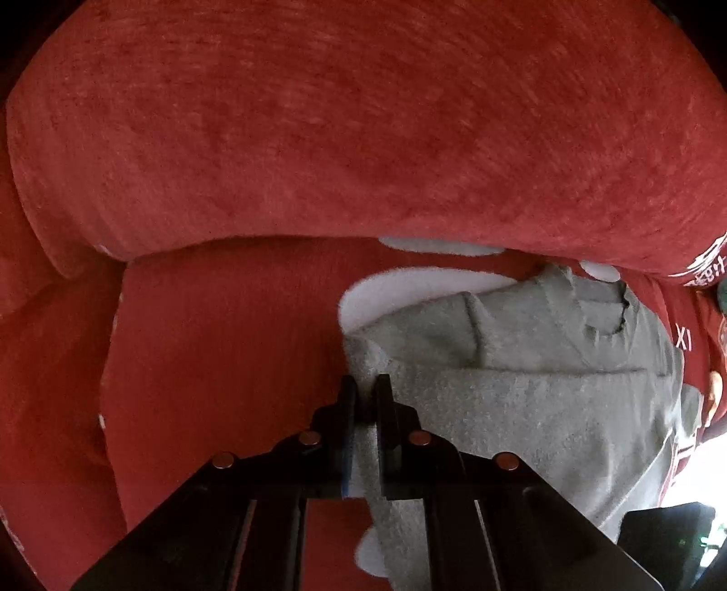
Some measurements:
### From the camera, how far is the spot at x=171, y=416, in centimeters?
13.3 centimeters

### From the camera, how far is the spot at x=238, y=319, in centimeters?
15.1 centimeters

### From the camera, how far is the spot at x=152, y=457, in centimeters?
12.5 centimeters

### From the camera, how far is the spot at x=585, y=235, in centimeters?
12.5 centimeters

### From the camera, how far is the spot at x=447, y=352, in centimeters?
14.8 centimeters

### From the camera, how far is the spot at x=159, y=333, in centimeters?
14.7 centimeters

